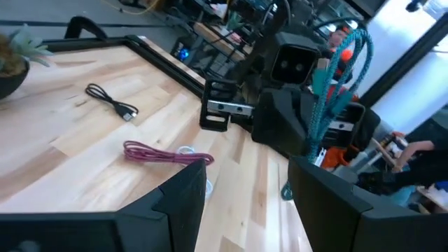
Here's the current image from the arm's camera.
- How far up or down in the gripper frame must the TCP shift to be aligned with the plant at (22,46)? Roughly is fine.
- Up: 0.06 m.
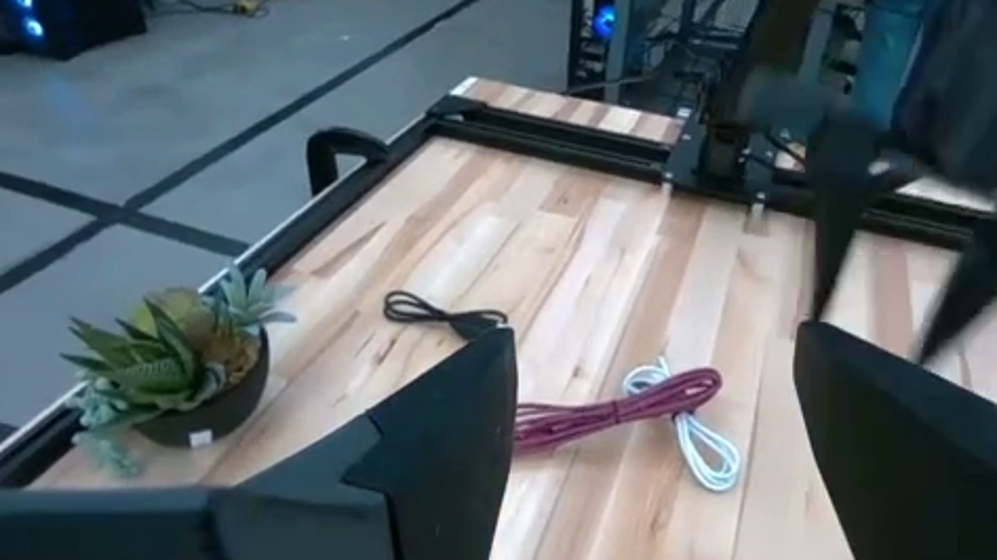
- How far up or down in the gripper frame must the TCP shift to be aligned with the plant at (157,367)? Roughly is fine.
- Down: 0.16 m.
